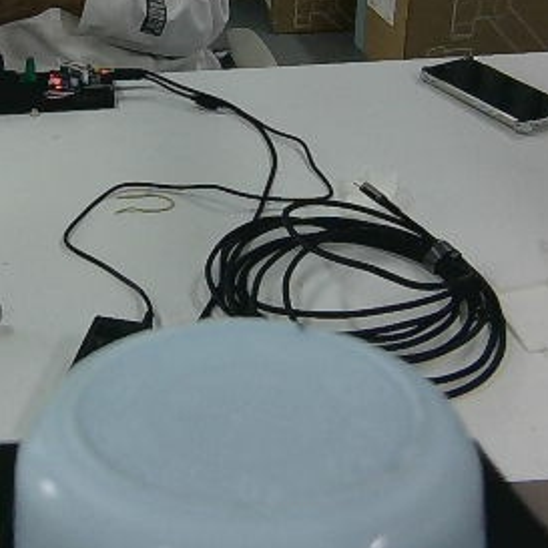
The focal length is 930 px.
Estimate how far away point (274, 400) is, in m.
0.12
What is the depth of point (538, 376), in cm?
65.9
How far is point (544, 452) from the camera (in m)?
0.60
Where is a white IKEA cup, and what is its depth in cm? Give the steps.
Location: (259, 474)
Opposite edges: (17, 475), (480, 475)
Size in the image = 480 - 17 = 463 px
True size ≈ 5.5 cm
Depth = focal length × true size / size in the image = 930 × 5.5 / 463 = 11.0 cm
